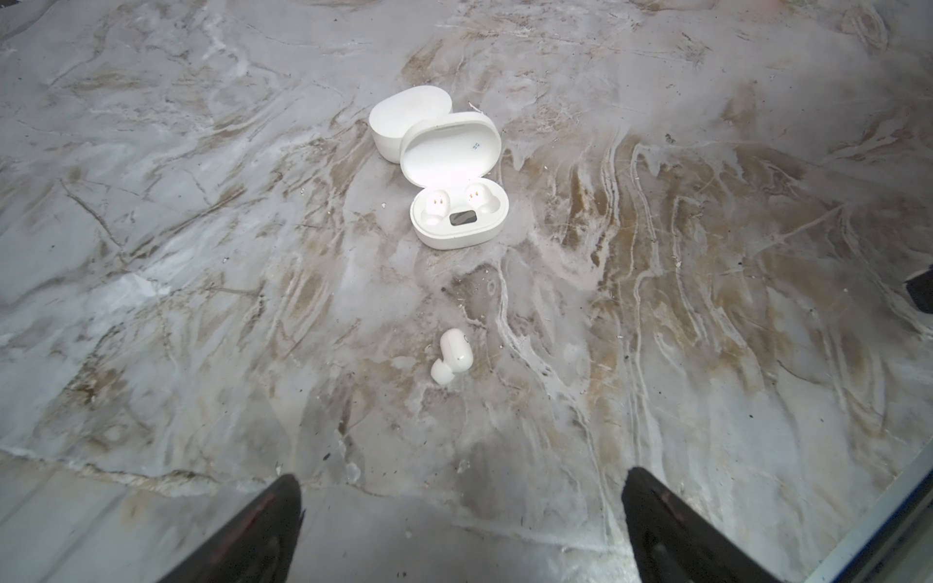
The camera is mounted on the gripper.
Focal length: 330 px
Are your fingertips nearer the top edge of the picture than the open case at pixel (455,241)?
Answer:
No.
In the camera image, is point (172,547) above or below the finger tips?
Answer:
In the camera image, point (172,547) is below the finger tips.
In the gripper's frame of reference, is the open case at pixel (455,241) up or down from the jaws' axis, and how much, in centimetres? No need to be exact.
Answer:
The gripper should go 3 cm up.
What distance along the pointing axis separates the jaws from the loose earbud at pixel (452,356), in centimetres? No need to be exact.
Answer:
Approx. 7 cm.
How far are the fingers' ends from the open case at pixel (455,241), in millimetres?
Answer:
It's 131 mm.
